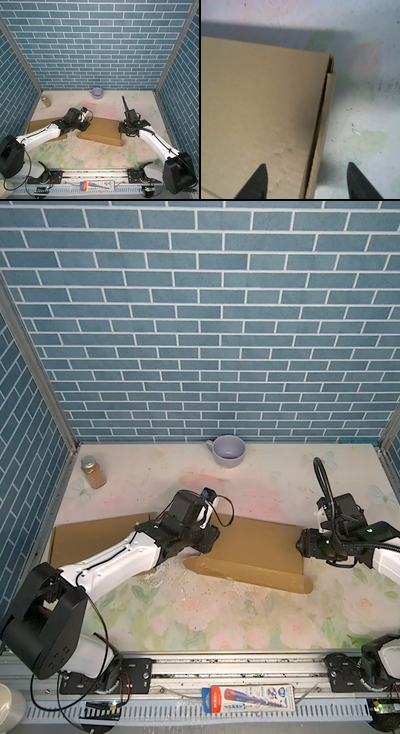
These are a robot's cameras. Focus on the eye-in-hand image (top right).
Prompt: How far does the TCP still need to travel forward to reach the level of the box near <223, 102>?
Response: Approximately 2.9 inches

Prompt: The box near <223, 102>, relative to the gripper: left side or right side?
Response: Left

